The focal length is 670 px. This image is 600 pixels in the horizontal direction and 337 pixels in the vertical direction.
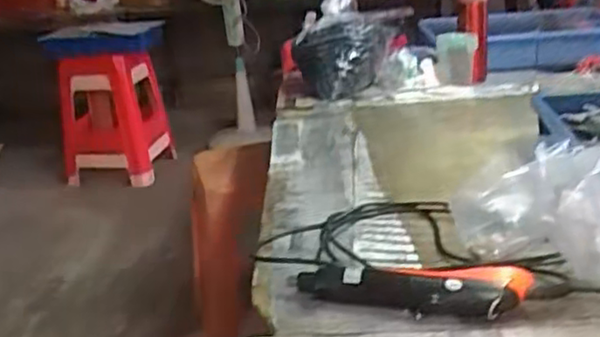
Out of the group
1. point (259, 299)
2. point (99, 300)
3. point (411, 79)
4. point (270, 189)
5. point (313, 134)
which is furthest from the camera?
point (99, 300)

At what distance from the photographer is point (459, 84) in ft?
4.19

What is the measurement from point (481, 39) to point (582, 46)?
22.4 cm

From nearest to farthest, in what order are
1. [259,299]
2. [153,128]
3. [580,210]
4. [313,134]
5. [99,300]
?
[580,210] → [259,299] → [313,134] → [99,300] → [153,128]

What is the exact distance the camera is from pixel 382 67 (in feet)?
4.33

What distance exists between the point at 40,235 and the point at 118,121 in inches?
25.75

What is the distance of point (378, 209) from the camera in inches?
31.23

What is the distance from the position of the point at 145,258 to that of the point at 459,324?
158.1cm

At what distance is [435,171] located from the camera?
86.6cm

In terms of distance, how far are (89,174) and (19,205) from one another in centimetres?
42.7

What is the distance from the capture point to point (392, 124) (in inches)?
43.78

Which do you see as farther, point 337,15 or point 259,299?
point 337,15

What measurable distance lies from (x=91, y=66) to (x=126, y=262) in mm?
855

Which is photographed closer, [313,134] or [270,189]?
[270,189]

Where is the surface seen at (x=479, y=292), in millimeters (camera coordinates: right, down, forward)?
(153, 105, 565)

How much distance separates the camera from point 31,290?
6.721ft

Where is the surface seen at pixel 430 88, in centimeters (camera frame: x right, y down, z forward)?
(24.4, -15.0, 124.6)

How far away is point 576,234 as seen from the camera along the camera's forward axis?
54.2cm

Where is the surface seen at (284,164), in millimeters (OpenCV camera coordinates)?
(-22, -6, 948)

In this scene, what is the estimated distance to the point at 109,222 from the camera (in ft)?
7.64

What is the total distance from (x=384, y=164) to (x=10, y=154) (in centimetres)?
219.5

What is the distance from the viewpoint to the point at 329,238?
2.356 ft

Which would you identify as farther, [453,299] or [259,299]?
[259,299]
